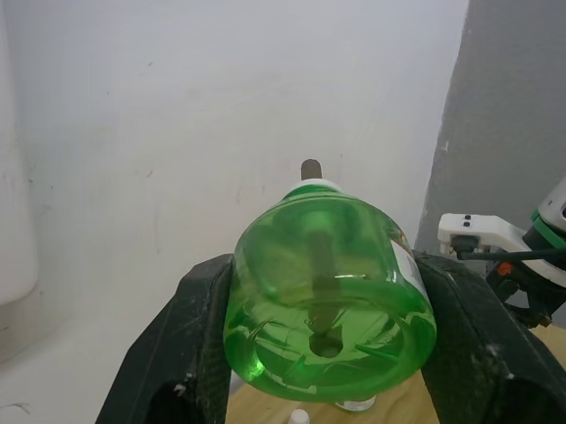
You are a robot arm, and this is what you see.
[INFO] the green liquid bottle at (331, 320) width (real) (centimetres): 3.9
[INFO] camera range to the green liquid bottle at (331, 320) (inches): 2.9
